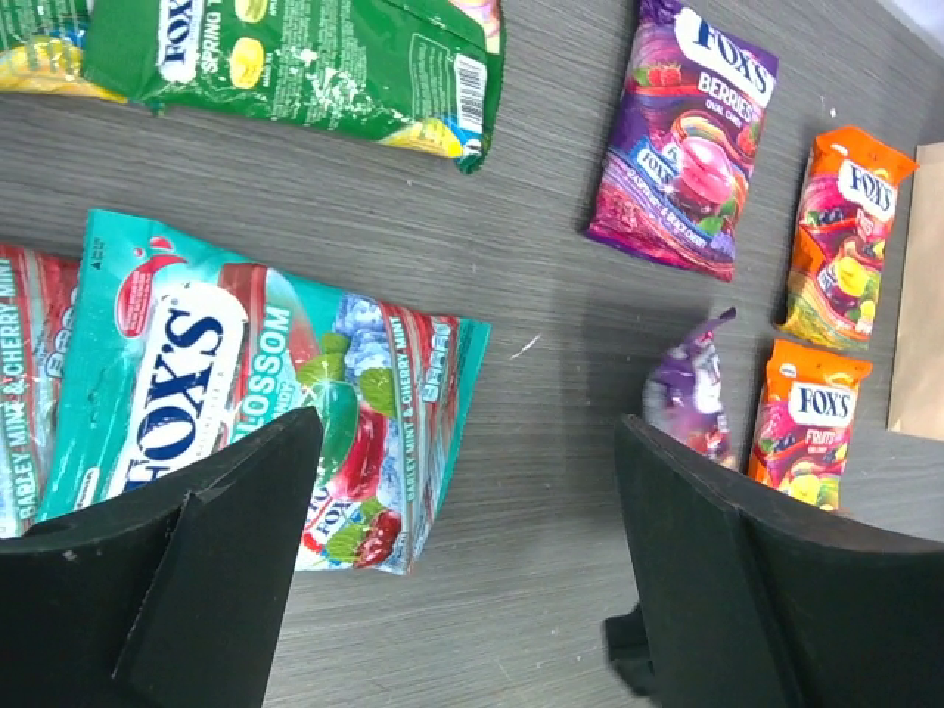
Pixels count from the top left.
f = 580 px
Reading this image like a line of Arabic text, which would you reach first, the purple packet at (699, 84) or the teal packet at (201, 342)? the purple packet
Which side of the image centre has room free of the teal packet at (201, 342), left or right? right
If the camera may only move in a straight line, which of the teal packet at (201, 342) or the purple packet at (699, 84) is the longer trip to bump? the purple packet
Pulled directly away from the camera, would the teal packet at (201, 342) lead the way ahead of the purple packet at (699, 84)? no
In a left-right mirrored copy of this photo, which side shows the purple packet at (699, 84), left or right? left
